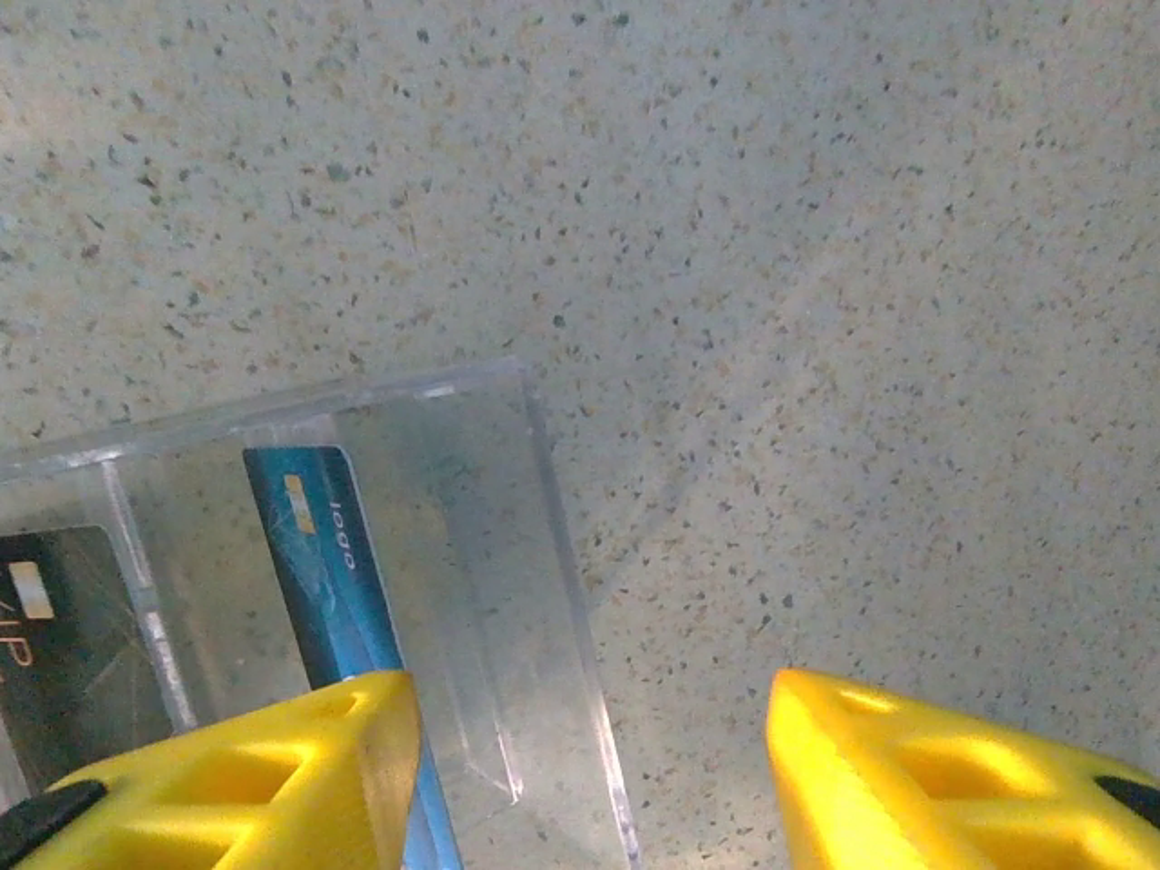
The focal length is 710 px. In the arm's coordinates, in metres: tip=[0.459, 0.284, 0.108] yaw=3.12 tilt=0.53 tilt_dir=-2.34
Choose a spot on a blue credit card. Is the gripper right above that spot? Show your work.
Blue credit card: pixel (303, 484)
Going straight down, the gripper lands at: (454, 554)
Error right in the picture ≈ -0.035 m
Error up in the picture ≈ 0.025 m
Picture right, in the arm's axes = (cos(yaw), sin(yaw)) = (cos(3.12), sin(3.12)) = (-1.000, 0.022)
Picture up, in the arm's axes = (-sin(yaw), cos(yaw)) = (-0.022, -1.000)
Move = error right · picture right + error up · picture up = -0.035 · (-1.000, 0.022) + 0.025 · (-0.022, -1.000) = (0.034, -0.026) m
Target = tip + move = (0.459, 0.284) + (0.034, -0.026) = (0.493, 0.258) m
Distance to move = √(0.034² + (-0.026)²) = 0.043 m
Lined up (within 0.02 m)? 0.043 ≥ 0.02, so no
